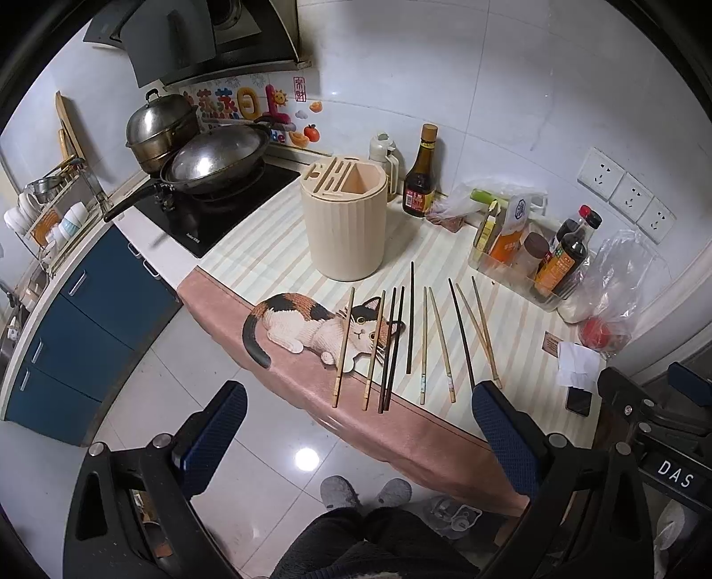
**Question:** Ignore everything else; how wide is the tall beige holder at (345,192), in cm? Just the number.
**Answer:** 14.0

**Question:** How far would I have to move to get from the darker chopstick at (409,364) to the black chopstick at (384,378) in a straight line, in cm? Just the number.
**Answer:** 5.1

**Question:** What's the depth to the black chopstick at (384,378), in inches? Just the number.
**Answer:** 17.7

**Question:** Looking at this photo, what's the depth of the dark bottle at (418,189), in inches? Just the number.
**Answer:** 23.3

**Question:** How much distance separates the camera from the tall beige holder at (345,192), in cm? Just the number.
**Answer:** 42.4

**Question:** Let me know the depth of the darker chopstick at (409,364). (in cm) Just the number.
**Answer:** 46.4

